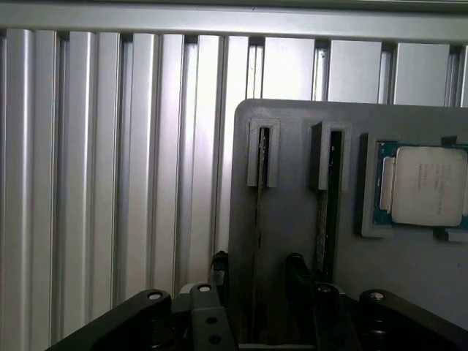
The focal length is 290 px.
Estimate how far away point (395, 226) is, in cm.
16.6
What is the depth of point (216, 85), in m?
0.176
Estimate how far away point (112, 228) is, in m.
0.182
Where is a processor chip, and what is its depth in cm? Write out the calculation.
Pixel: (429, 178)
Edge pixels: (425, 225), (432, 147)
Size in the image = sqrt((432 - 425)**2 + (225 - 147)**2) = 78 px
Actual size ~ 4.2 cm
Depth = focal length * actual size / size in the image = 290 * 4.2 / 78 = 15.6 cm
